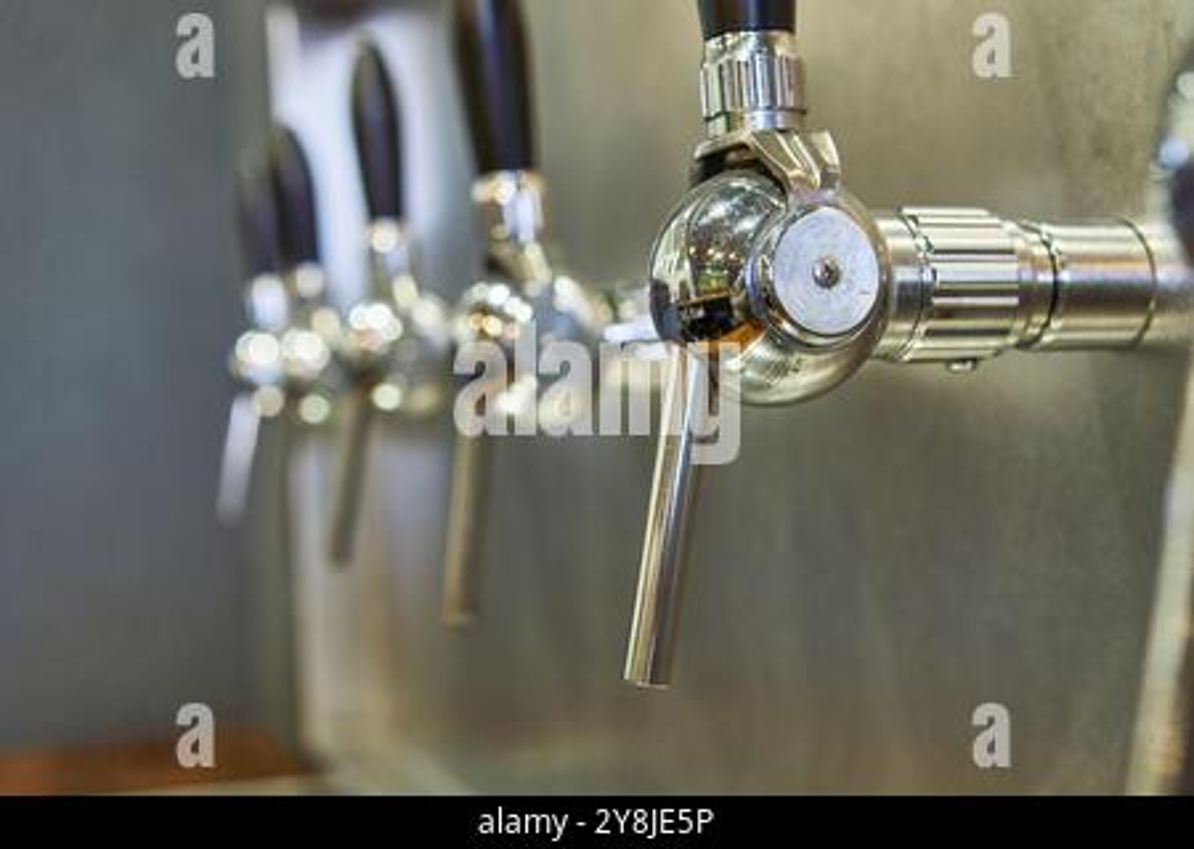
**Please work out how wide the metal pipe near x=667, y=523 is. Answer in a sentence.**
The span of the metal pipe near x=667, y=523 from edge to edge is 0.010 meters.

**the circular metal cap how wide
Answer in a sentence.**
The real width of the circular metal cap is roughly 0.030 meters.

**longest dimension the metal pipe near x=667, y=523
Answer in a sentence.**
The estimate for the length of the metal pipe near x=667, y=523 is 0.081 meters.

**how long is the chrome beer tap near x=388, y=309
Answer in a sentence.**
Along its longest axis, the chrome beer tap near x=388, y=309 measures 0.194 meters.

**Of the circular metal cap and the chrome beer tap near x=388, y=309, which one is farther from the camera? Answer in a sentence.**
Out of the chrome beer tap near x=388, y=309 and the circular metal cap, the one further from the camera is the chrome beer tap.

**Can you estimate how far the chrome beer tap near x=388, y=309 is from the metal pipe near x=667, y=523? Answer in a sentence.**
Going straight from the metal pipe near x=667, y=523 to the chrome beer tap near x=388, y=309 covers 0.354 meters.

